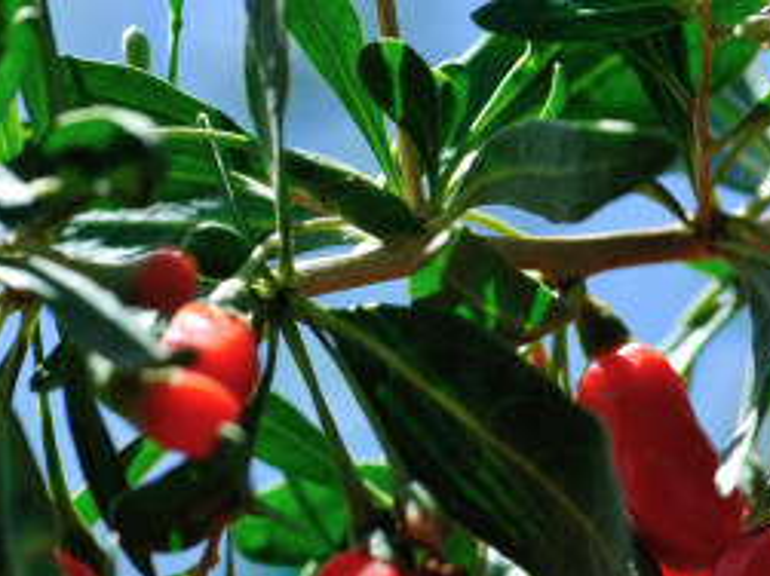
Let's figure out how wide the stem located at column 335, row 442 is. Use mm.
1
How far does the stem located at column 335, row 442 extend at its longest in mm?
14
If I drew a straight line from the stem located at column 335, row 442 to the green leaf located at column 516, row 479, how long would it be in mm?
13
